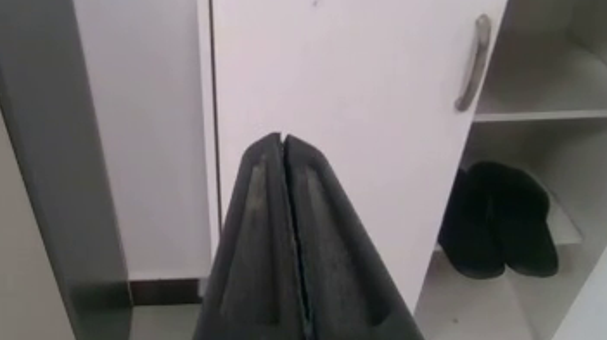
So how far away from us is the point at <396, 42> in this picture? Roughly 430 millimetres from the viewpoint.
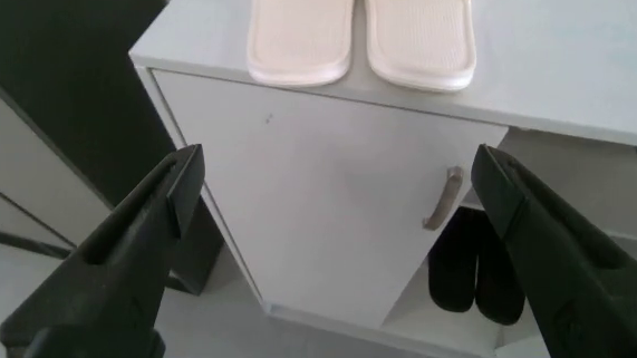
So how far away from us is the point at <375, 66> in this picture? Roughly 258 millimetres from the viewpoint.
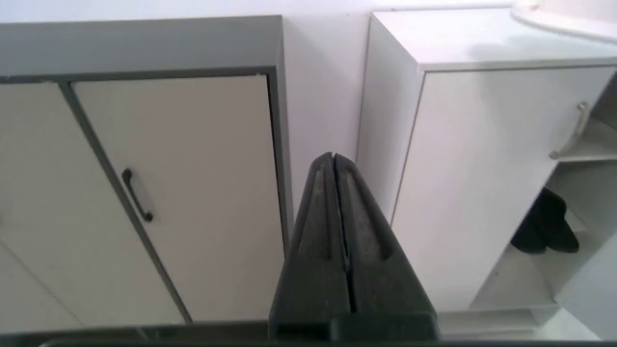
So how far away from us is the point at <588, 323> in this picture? Roughly 624 millimetres from the viewpoint.
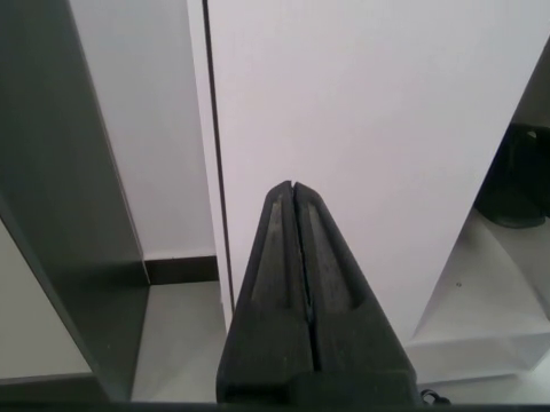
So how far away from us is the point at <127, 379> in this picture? Roughly 510 millimetres from the viewpoint.
